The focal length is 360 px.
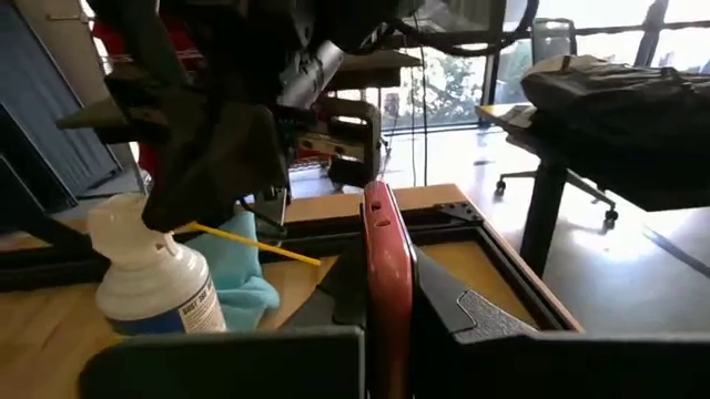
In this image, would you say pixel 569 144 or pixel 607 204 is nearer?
pixel 569 144

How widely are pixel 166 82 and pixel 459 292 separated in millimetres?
231

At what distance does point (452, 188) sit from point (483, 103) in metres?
3.033

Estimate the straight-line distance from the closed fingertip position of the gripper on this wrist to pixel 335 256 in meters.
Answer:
0.404

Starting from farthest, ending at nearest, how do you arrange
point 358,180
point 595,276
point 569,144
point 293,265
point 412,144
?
point 412,144
point 595,276
point 569,144
point 293,265
point 358,180

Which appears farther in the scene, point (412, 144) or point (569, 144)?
point (412, 144)

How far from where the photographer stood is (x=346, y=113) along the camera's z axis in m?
0.195

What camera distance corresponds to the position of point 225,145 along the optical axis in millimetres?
199

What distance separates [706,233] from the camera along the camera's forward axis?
1.853m

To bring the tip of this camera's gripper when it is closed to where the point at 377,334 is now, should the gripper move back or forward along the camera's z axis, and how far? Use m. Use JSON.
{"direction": "back", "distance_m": 0.038}

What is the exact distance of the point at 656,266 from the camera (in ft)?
5.373

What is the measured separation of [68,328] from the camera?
402 mm

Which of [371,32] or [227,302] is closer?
[371,32]

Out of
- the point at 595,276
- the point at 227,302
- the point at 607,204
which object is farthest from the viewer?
the point at 607,204

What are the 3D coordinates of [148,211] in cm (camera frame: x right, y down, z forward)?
(-10.7, 0.6, 18.2)

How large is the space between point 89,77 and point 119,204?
3033 mm

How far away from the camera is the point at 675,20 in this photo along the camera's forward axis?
303.8 cm

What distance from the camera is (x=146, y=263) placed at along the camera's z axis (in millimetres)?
219

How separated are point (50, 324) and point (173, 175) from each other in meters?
0.372

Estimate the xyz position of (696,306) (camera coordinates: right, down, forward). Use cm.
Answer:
(135.8, 42.8, 141.1)

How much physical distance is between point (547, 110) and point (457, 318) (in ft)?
3.717

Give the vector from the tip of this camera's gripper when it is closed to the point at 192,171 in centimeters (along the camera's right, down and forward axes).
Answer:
(-9.9, -3.4, 8.3)

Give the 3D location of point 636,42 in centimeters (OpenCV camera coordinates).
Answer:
(248.9, -139.2, 313.3)

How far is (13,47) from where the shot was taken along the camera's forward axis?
218.6 cm

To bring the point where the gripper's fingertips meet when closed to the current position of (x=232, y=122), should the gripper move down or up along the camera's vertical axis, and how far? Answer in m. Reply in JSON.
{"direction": "up", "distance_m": 0.062}

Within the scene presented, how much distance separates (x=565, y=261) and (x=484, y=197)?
2.214 ft

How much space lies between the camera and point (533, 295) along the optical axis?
1.305 ft
